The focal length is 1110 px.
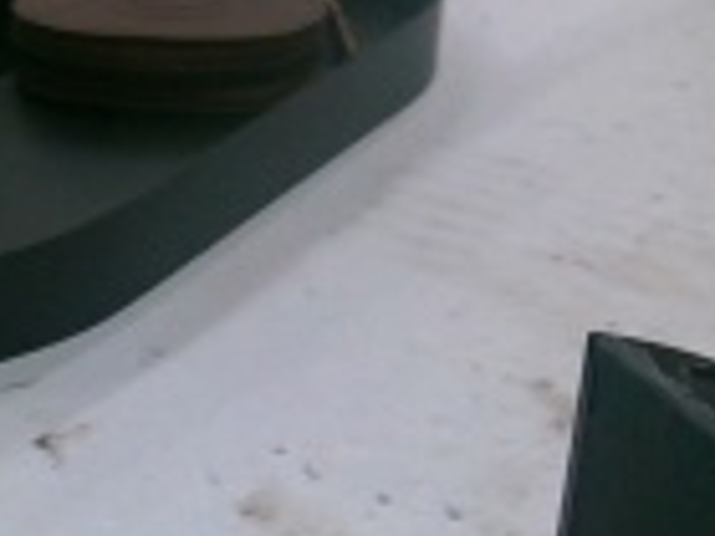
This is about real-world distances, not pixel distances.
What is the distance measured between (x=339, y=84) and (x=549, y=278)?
90 millimetres

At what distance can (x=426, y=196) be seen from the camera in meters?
0.342

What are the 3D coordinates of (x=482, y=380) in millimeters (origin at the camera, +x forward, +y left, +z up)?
(269, -28, -27)

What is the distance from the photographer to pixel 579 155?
368 mm

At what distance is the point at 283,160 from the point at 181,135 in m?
0.054

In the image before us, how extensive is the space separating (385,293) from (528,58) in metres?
0.166

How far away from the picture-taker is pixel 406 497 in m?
0.233

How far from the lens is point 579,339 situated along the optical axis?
0.937 feet

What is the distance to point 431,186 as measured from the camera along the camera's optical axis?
13.70 inches

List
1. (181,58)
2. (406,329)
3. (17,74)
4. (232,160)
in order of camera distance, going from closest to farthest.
(406,329) < (232,160) < (181,58) < (17,74)

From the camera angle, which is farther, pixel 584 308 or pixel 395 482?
pixel 584 308

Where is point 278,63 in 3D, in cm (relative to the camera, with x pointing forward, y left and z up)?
(37.7, 2.7, 6.7)

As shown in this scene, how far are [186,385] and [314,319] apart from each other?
0.041 metres

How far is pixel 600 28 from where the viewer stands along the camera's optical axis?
45.8 centimetres

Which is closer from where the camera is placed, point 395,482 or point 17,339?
point 395,482

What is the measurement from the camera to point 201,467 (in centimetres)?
23.6

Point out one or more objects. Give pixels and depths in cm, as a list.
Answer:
- tray (58, 268): 26.2 cm

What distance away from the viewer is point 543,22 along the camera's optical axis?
1.523ft
